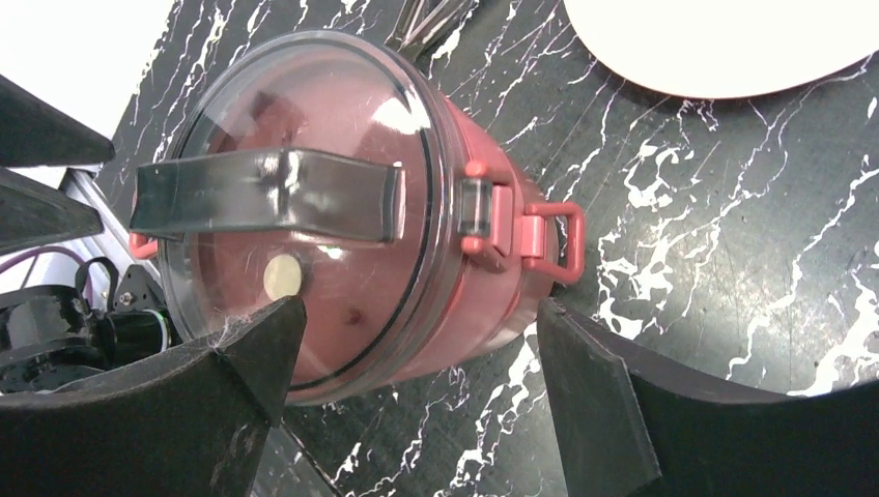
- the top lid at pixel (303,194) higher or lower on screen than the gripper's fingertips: higher
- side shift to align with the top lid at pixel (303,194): left: 3 centimeters
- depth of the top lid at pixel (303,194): 13 centimeters
